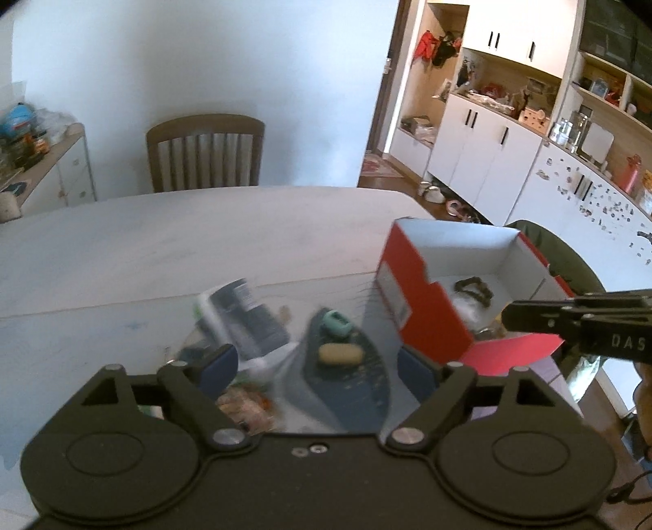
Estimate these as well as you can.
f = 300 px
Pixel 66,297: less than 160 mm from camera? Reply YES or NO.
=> NO
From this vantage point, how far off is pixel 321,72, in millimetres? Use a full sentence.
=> The distance from the camera to pixel 321,72 is 1007 mm.
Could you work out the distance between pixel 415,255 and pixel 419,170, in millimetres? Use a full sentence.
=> Going straight from pixel 415,255 to pixel 419,170 covers 2525 mm.
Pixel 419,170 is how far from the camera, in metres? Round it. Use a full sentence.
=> The depth of pixel 419,170 is 2.54 m.
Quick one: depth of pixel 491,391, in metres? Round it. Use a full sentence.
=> In this image, the depth of pixel 491,391 is roughly 0.08 m.
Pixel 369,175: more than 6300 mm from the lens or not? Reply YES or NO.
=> NO
